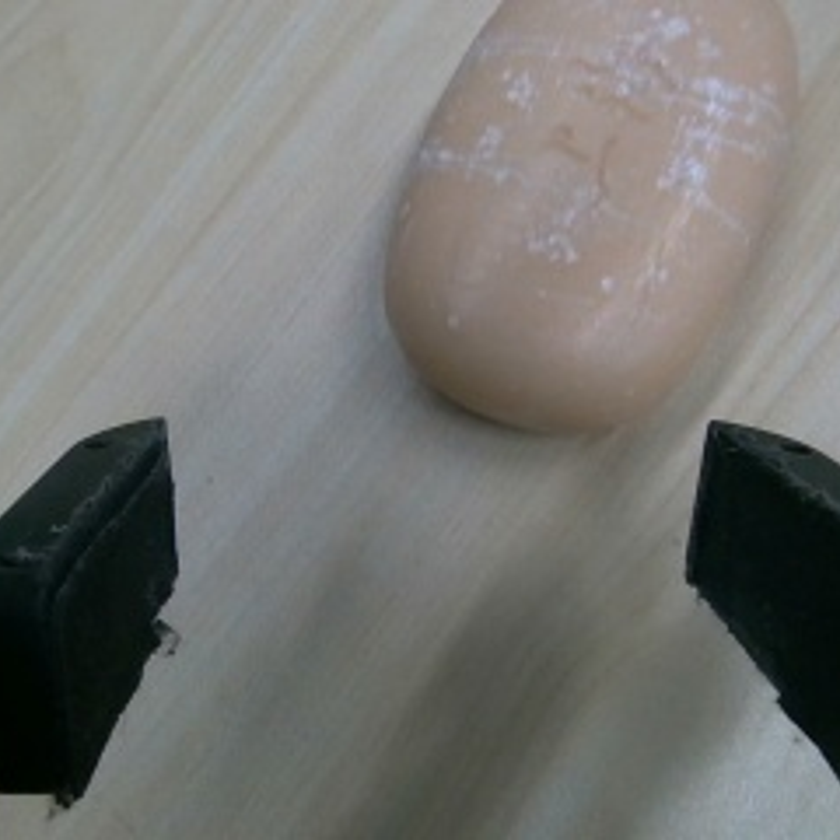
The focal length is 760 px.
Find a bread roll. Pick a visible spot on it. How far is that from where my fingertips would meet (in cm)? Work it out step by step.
Where the fingertips would meet: pixel (432, 470), depth ≈ 11.4 cm
Bread roll: pixel (596, 197), depth ≈ 11.6 cm
Ahead = object depth - fingertip depth = 11.6 - 11.4 = 0.2 cm
Right of the fingertips ≈ 2.6 cm
Down from the fingertips ≈ -4.2 cm
Distance = √(ahead² + right² + down²) = √(0.2² + 2.6² + (-4.2)²) = 4.9 cm
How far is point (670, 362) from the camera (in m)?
0.116
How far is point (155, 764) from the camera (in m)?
0.135
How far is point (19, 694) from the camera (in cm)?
6.8
